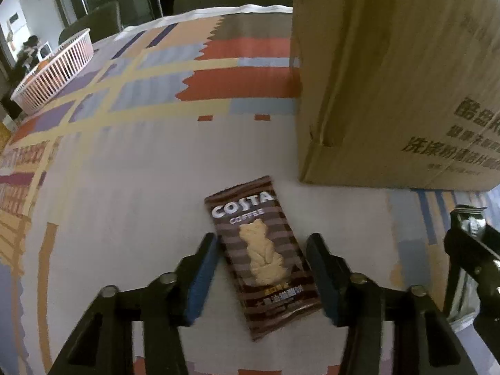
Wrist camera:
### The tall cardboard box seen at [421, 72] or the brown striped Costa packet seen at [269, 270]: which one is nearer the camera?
The tall cardboard box

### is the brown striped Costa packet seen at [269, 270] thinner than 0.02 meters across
Nope

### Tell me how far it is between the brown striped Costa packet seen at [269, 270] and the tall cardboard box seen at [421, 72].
11.9 centimeters

